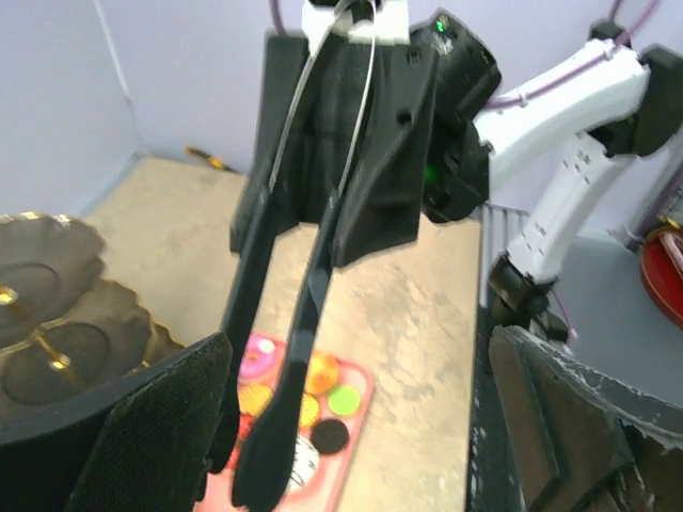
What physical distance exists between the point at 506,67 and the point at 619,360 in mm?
496

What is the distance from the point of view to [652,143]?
0.414 m

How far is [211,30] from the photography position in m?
0.812

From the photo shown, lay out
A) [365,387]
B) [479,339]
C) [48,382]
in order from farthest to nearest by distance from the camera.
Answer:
1. [479,339]
2. [365,387]
3. [48,382]

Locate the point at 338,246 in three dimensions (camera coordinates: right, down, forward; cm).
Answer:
(-0.1, -0.4, 18.3)

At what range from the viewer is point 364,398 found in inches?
24.56

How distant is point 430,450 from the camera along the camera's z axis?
1.889 feet

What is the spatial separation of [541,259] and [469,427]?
24.4cm

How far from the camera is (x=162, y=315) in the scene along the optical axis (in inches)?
28.13

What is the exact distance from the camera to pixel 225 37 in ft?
2.675

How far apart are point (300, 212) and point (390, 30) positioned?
10.4 centimetres

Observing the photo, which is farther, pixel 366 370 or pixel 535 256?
pixel 366 370

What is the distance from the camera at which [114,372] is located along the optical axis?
1.667 ft

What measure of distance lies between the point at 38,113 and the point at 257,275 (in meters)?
0.767

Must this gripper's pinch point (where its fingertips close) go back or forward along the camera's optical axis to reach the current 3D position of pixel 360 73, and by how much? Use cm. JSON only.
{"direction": "forward", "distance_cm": 8.6}

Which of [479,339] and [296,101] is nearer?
[296,101]

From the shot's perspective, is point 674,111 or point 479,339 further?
point 479,339

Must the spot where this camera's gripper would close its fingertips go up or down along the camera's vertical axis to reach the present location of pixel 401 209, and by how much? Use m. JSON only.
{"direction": "up", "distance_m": 0.050}

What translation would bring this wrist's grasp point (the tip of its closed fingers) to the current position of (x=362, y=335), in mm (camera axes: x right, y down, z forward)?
(24, 94, 549)

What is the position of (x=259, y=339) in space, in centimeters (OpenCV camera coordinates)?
(-11.4, 11.9, 66.9)

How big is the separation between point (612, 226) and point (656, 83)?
1.851ft

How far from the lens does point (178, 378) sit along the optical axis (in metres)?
0.112

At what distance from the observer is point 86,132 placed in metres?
0.877

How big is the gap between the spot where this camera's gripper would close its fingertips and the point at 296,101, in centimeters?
12.5

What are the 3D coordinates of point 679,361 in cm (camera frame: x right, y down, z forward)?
(53.4, 16.7, 66.5)

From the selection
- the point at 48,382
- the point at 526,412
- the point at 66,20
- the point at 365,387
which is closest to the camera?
the point at 526,412

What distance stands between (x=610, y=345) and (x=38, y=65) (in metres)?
0.995
